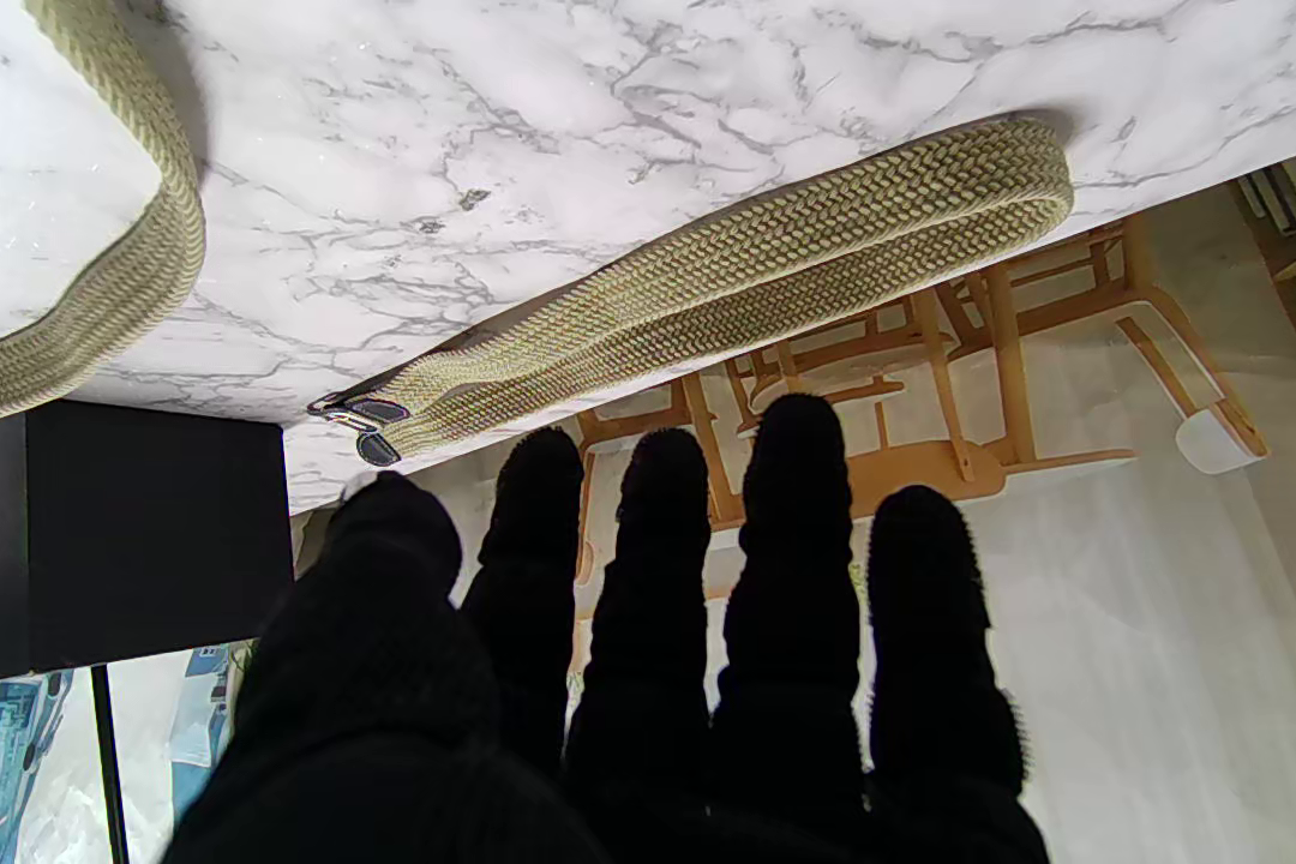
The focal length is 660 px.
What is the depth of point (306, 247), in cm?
26.0
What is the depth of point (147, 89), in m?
0.170
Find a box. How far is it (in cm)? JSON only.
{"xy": [118, 529], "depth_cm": 36.8}
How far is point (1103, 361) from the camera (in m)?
0.538
